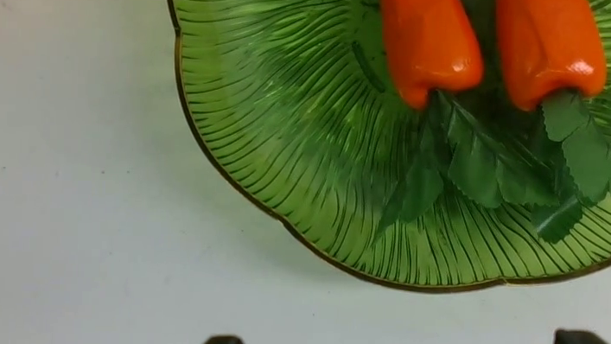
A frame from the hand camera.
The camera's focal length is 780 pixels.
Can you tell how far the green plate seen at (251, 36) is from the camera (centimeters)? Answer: The camera is 36.0 cm from the green plate seen at (251, 36).
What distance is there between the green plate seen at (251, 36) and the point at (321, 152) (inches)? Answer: Estimated: 2.4 in.
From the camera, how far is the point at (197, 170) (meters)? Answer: Roughly 0.379 m.
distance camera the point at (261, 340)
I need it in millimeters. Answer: That's 365 mm.
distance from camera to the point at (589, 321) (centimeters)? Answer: 33.1 cm from the camera.
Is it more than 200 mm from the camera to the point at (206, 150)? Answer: yes
